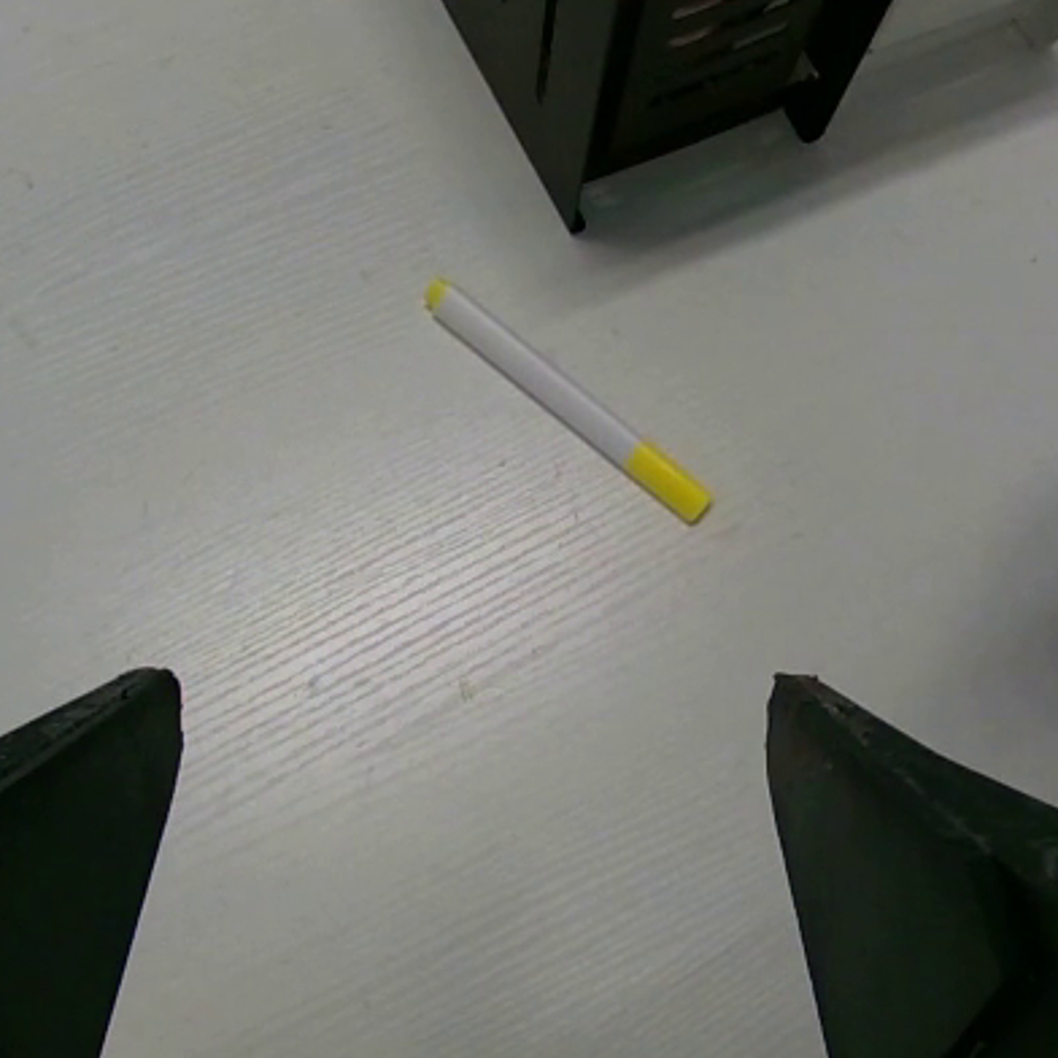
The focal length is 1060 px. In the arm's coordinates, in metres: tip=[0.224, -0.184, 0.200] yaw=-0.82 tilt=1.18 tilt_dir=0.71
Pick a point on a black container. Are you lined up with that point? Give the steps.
Black container: pixel (595, 68)
Going straight down, the gripper lands at: (440, 807)
Gap right in the image ≈ 0.039 m
Gap up in the image ≈ 0.203 m
Image right, in the arm's axes = (cos(yaw), sin(yaw)) = (cos(-0.82), sin(-0.82)) = (0.682, -0.731)
Image up, in the arm's axes = (-sin(yaw), cos(yaw)) = (0.731, 0.682)
Move = gap right · image right + gap up · image up = 0.039 · (0.682, -0.731) + 0.203 · (0.731, 0.682) = (0.175, 0.110) m
Goal = tip + move = (0.224, -0.184) + (0.175, 0.110) = (0.399, -0.074) m
Distance to move = √(0.175² + 0.110²) = 0.207 m
Lined up (within 0.02 m)? 0.207 ≥ 0.02, so no
